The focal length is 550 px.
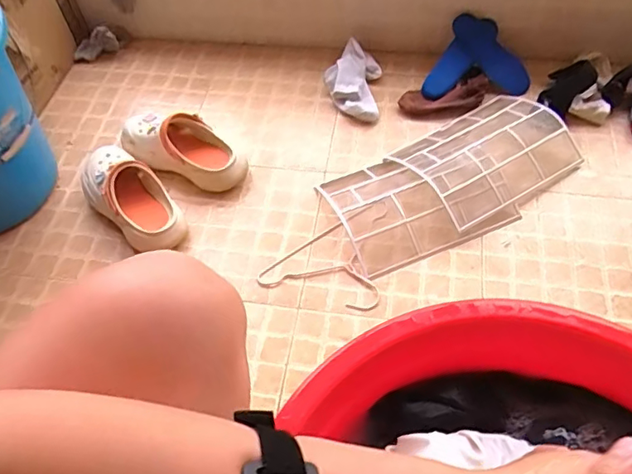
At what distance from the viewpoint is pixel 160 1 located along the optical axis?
122.9cm

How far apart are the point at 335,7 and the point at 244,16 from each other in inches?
8.41

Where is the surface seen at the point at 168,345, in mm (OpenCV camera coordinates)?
(-81, 59, 298)

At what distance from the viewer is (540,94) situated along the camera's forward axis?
1.103m

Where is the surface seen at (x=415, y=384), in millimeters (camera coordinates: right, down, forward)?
(86, 127, 471)

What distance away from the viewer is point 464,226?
38.23 inches

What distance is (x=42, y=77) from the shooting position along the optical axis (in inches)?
47.45

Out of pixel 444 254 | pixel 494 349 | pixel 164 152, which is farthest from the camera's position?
pixel 164 152

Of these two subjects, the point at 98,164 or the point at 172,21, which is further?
the point at 172,21

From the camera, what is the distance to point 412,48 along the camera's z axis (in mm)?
1243

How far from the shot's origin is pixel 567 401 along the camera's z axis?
0.467 m

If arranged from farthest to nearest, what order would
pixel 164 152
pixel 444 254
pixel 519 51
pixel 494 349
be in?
pixel 519 51
pixel 164 152
pixel 444 254
pixel 494 349

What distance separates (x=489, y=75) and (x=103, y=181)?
81.8cm

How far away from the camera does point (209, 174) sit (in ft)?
3.498

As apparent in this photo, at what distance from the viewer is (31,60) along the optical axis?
114.6 cm

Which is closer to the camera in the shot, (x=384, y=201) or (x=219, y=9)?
(x=384, y=201)

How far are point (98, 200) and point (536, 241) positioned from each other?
795mm

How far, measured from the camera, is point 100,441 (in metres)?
0.230

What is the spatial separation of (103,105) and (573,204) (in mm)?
1013

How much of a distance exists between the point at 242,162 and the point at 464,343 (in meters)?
0.709

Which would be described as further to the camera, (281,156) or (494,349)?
(281,156)

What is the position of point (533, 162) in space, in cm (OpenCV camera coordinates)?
(40.6, -14.0, 101.6)

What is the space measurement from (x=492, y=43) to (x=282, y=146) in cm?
51.0
